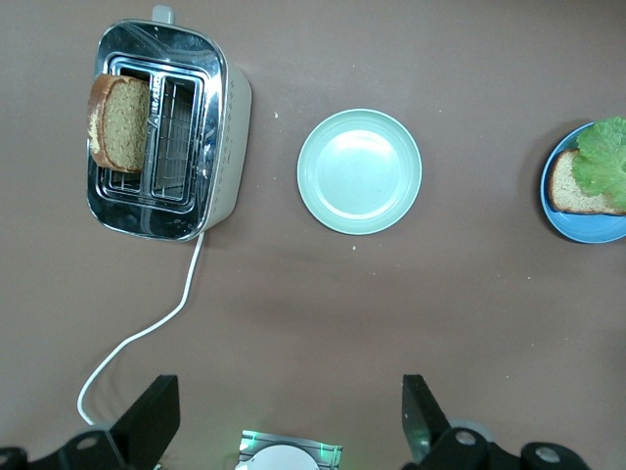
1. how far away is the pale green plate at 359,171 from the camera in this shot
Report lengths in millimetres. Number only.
616
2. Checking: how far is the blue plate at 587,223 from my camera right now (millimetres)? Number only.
628
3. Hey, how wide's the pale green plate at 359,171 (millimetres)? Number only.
199
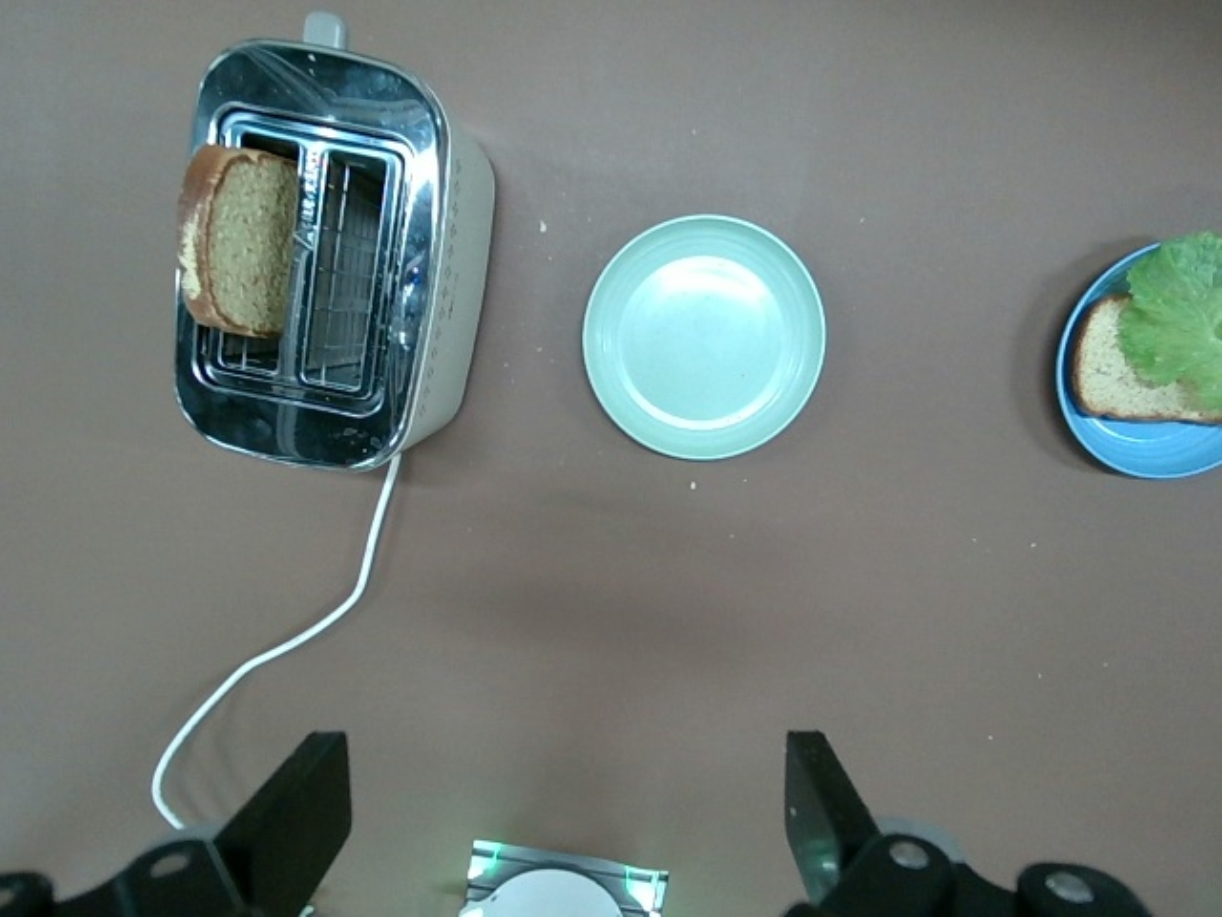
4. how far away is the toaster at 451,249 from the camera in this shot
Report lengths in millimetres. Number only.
477
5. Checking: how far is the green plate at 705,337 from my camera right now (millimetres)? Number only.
618
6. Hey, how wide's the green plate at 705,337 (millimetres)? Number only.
200
